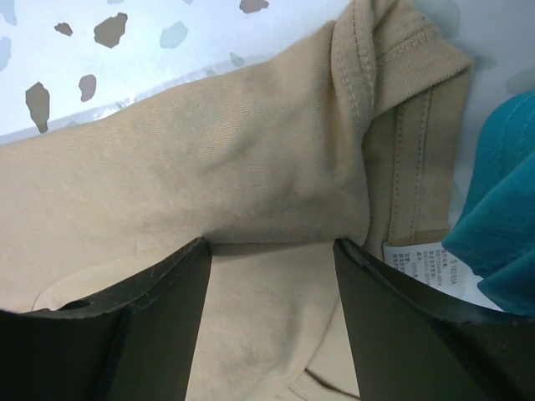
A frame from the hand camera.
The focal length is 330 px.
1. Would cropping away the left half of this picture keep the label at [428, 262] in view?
Yes.
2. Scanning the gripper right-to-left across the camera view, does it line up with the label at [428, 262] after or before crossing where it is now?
Before.
